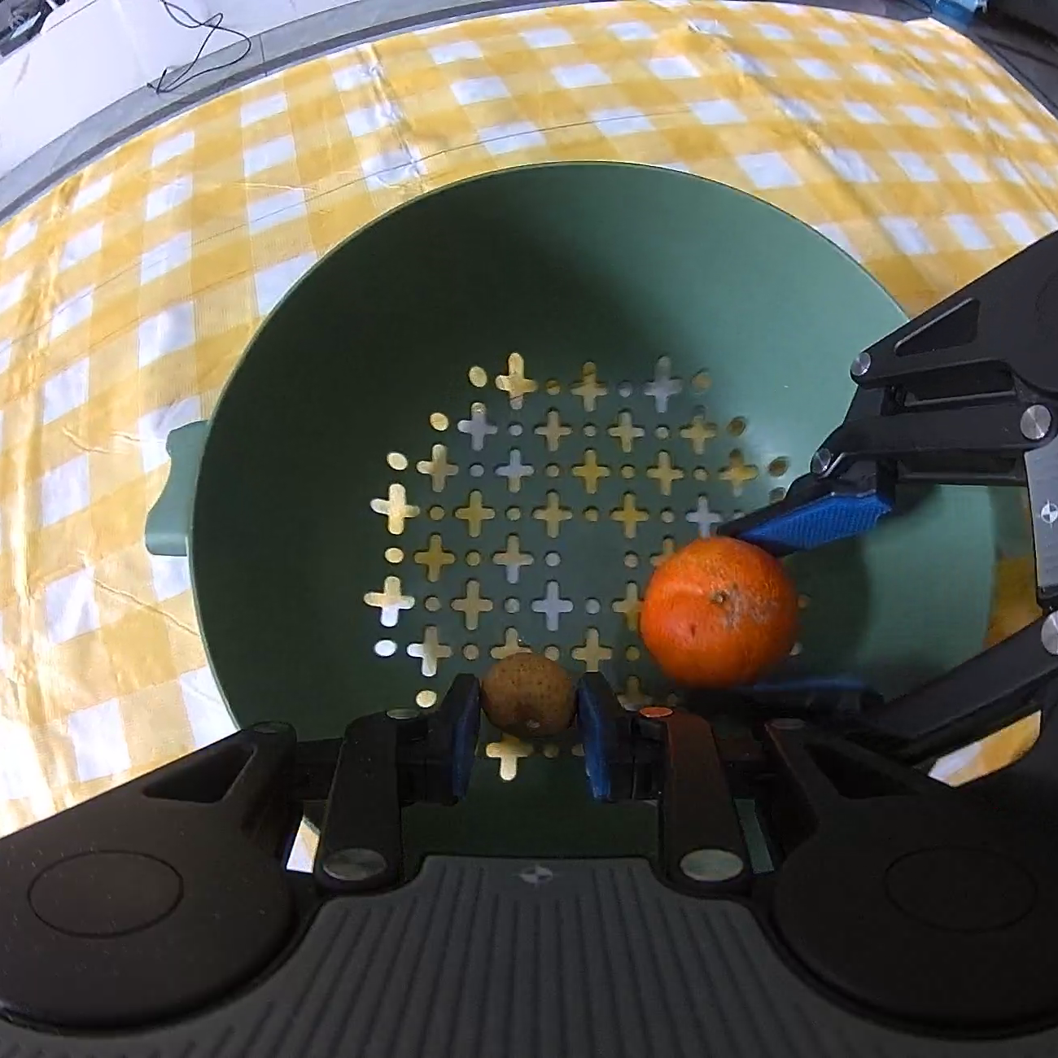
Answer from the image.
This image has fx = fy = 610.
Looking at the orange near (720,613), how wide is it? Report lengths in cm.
4.3

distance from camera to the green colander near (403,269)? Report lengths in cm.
15.9

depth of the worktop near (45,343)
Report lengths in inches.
9.2

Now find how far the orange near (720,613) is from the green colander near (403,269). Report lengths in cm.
12.8

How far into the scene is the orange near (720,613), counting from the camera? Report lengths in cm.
14.7

